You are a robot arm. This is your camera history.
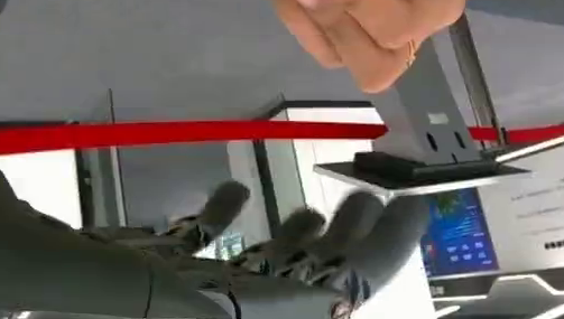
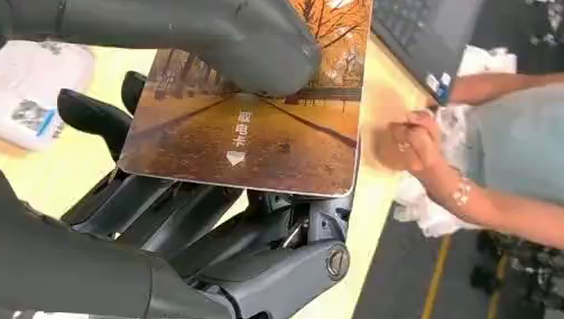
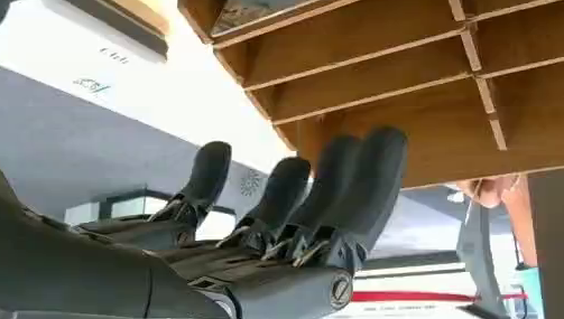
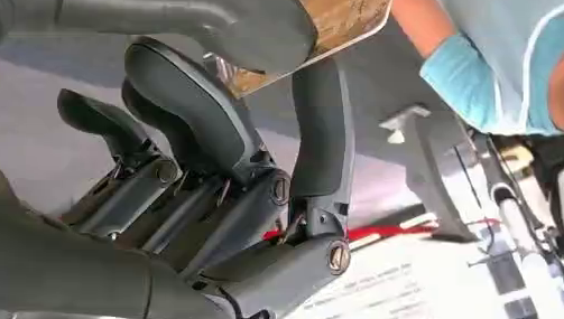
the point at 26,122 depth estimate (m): 2.2
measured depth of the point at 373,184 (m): 5.3
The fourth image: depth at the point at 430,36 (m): 0.7
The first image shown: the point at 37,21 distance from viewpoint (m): 2.0
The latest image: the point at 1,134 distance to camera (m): 2.3
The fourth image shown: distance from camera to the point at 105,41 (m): 1.9
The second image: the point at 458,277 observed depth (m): 2.1
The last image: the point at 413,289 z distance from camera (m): 7.2
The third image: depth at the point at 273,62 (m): 0.2
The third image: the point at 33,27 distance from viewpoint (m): 0.3
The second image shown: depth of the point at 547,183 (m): 0.8
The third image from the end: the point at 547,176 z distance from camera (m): 0.8
